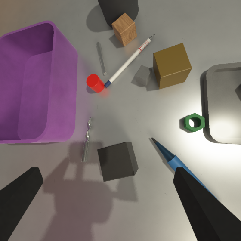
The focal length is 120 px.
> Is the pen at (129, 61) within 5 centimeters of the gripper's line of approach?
No.
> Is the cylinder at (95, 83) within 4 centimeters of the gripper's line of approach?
No.
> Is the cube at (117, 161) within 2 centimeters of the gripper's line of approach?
No.
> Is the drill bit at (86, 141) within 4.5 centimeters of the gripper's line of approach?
No.
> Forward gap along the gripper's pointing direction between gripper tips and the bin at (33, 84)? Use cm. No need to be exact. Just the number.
24
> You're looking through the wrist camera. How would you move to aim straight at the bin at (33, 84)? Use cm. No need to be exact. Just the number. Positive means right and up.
-20, 3
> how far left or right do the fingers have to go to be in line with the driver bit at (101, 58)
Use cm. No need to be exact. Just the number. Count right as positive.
-3
